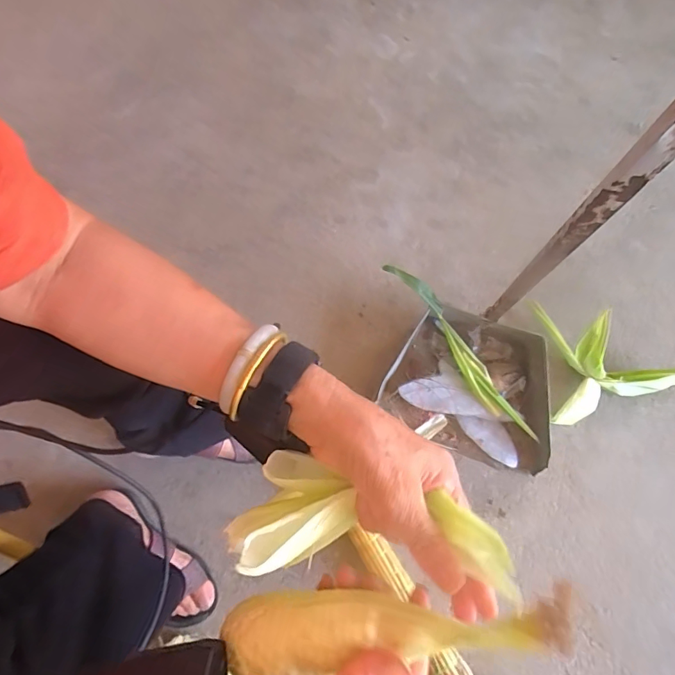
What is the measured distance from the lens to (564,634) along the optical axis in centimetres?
20.8

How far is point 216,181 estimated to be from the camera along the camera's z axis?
96.7 cm

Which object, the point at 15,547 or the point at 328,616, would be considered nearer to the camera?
the point at 328,616

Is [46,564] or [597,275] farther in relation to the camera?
[597,275]

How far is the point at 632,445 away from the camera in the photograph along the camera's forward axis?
738 millimetres

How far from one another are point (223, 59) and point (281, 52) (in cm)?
15.6

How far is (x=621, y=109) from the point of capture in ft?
3.361

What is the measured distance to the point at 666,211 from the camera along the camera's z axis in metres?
0.850

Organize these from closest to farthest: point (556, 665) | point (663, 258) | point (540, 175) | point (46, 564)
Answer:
point (46, 564)
point (556, 665)
point (663, 258)
point (540, 175)

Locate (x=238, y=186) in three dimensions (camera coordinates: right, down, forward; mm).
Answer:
(-221, -352, 959)

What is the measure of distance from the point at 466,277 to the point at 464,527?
710 millimetres

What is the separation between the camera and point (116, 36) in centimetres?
112.8

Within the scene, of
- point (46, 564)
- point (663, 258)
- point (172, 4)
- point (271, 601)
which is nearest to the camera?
point (271, 601)

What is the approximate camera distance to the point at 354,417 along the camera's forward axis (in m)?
0.263

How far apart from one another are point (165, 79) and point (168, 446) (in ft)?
3.070

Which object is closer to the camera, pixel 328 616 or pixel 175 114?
pixel 328 616

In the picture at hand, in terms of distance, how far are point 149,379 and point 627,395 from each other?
0.801 m

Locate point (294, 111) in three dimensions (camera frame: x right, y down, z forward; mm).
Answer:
(-107, -592, 1056)

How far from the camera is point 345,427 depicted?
0.261 meters

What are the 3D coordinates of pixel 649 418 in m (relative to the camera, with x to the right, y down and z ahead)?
(0.579, 0.146, 0.747)

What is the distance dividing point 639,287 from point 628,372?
217mm

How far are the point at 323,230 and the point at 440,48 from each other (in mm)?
705

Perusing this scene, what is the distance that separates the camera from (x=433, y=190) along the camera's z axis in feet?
3.171
